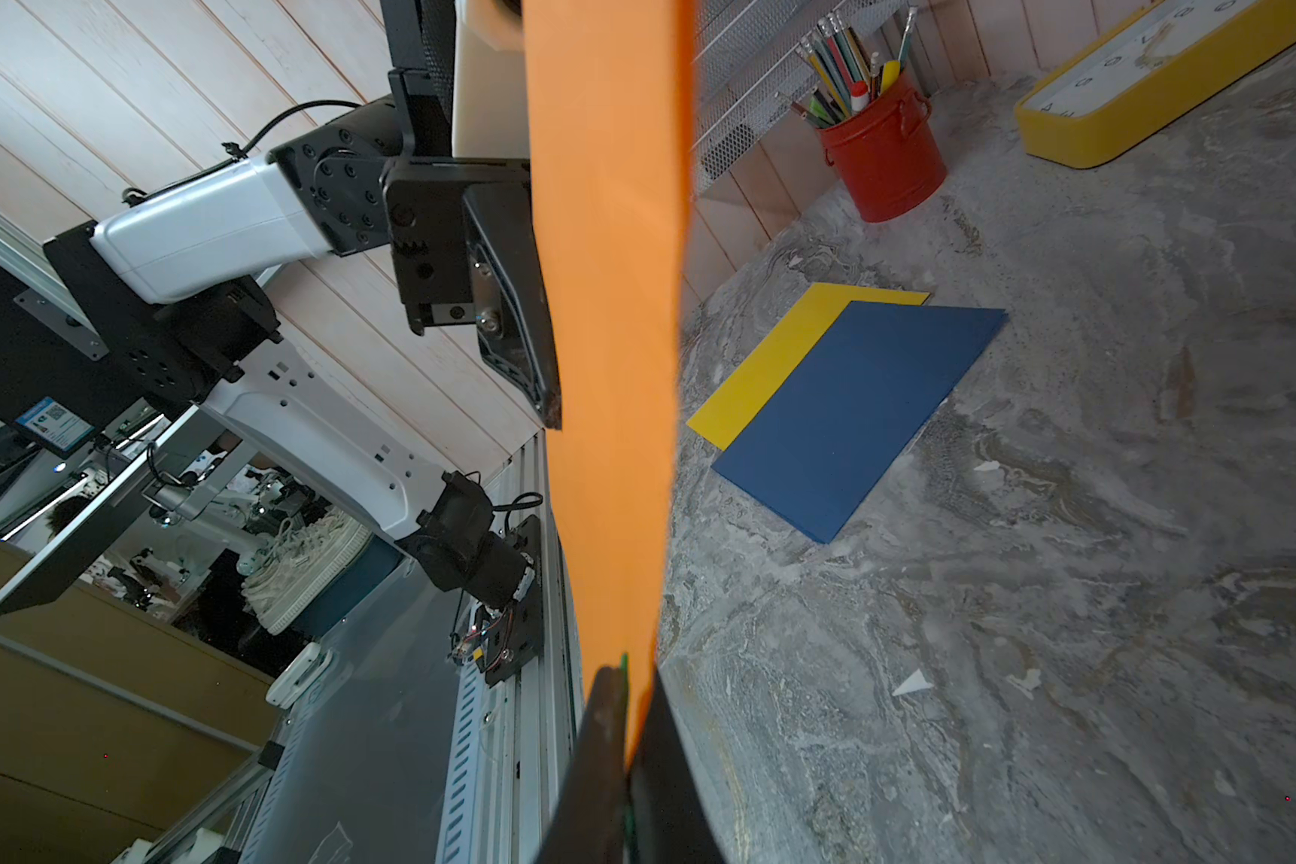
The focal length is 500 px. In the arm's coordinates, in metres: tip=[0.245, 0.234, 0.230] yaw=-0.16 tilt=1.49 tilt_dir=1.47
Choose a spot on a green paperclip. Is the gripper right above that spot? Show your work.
Green paperclip: pixel (631, 825)
Spot straight below the gripper: below the image
Gap right in the image ≈ 0.009 m
Gap up in the image ≈ -0.026 m (measured parallel to the ground, though from here the point appears above the landing spot)
Image right, in the arm's axes = (cos(yaw), sin(yaw)) = (cos(-0.16), sin(-0.16)) = (0.987, -0.159)
Image up, in the arm's axes = (-sin(yaw), cos(yaw)) = (0.159, 0.987)
Move = gap right × image right + gap up × image up = 0.009 × (0.987, -0.159) + (-0.026) × (0.159, 0.987) = (0.005, -0.027) m
Target = tip + move = (0.245, 0.234) + (0.005, -0.027) = (0.250, 0.207) m
Length of the move = √(0.005² + (-0.027)²) = 0.027 m
Lined up (within 0.02 m)? 0.027 ≥ 0.02, so no
